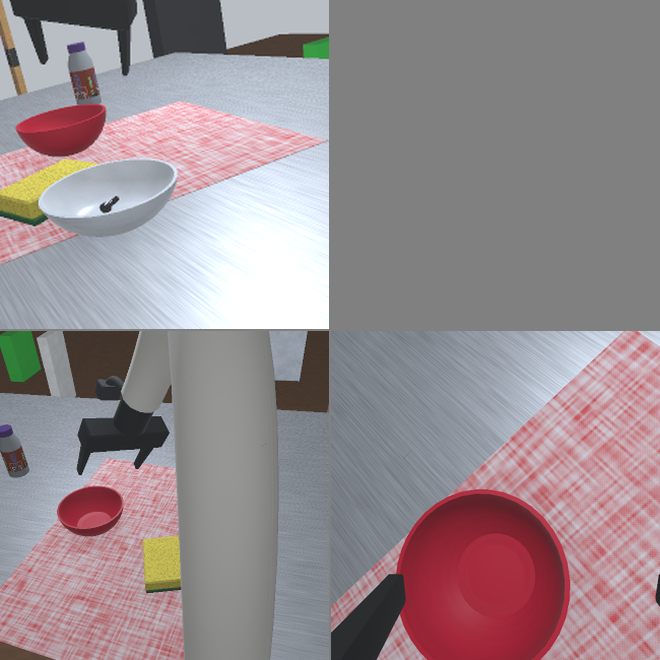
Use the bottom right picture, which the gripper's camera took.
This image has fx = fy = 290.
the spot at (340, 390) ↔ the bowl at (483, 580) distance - 246 mm
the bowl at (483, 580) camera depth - 216 mm
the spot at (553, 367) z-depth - 234 mm
